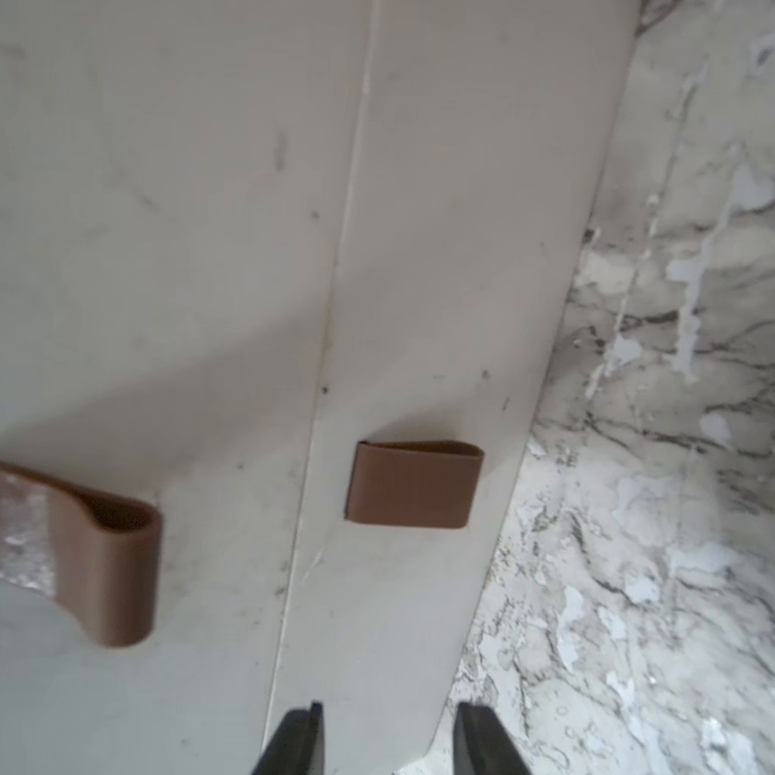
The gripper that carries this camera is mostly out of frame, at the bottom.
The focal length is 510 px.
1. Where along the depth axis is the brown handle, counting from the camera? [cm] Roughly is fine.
Roughly 13 cm
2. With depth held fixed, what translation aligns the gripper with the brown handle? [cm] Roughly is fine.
Right 1 cm, then up 2 cm
